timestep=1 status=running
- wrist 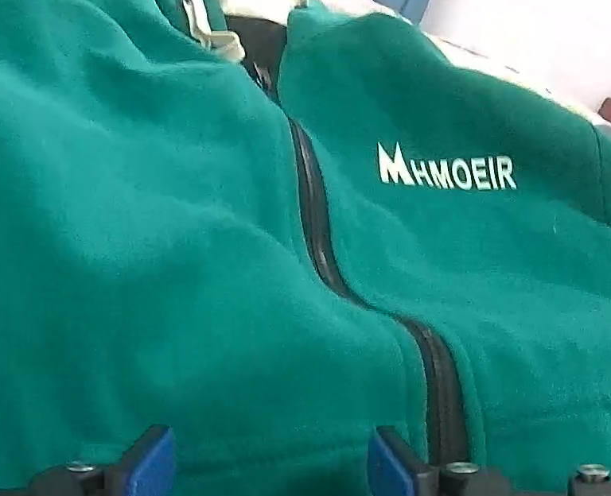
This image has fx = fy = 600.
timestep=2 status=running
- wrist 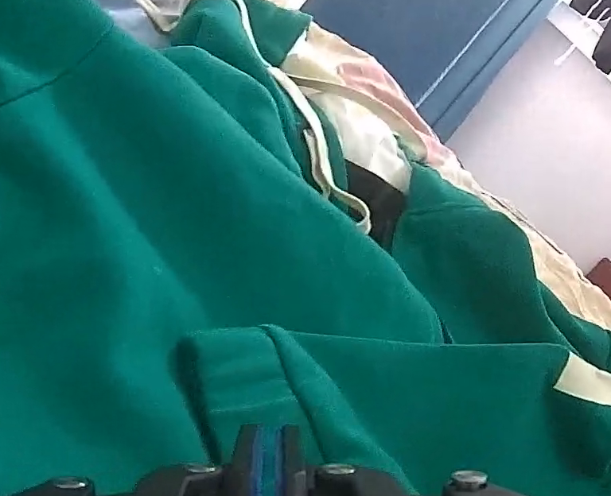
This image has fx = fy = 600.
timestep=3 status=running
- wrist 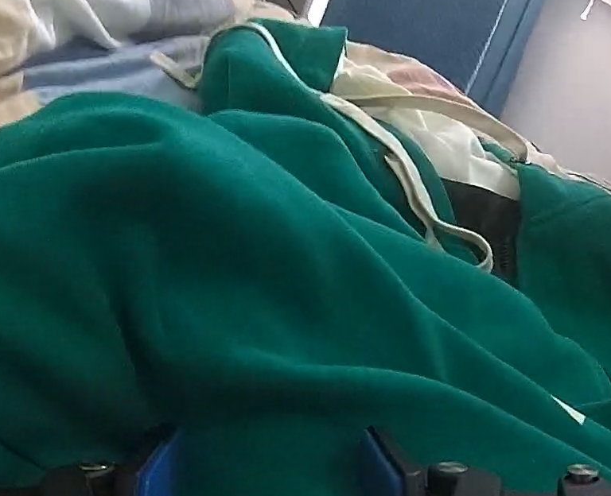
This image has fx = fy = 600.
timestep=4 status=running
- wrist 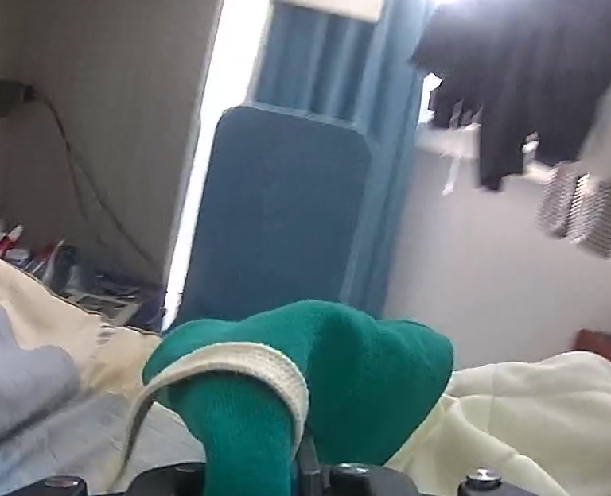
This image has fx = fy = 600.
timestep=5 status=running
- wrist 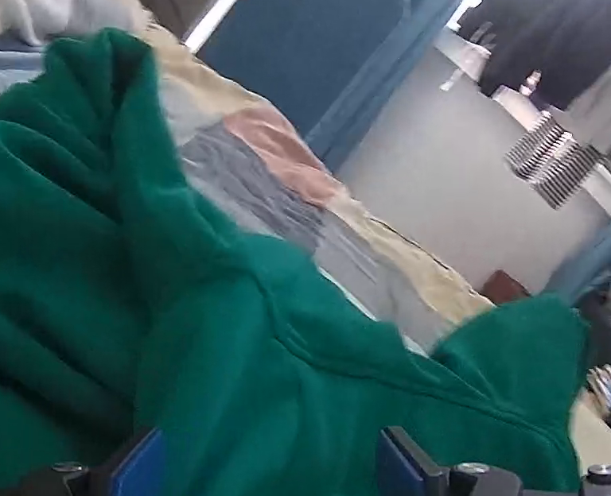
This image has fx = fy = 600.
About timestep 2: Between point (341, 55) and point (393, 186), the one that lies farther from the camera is point (341, 55).
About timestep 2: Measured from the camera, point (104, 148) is 21.4 centimetres away.
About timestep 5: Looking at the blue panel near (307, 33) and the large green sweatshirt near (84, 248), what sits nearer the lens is the large green sweatshirt.
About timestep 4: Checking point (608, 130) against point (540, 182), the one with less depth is point (608, 130).
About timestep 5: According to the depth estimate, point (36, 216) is 27.1 centimetres from the camera.
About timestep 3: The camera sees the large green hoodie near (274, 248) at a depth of 14.9 centimetres.
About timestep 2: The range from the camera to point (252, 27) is 47.1 centimetres.
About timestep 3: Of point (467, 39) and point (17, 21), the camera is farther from point (467, 39).
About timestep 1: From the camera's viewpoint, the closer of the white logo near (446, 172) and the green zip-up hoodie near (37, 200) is the green zip-up hoodie.
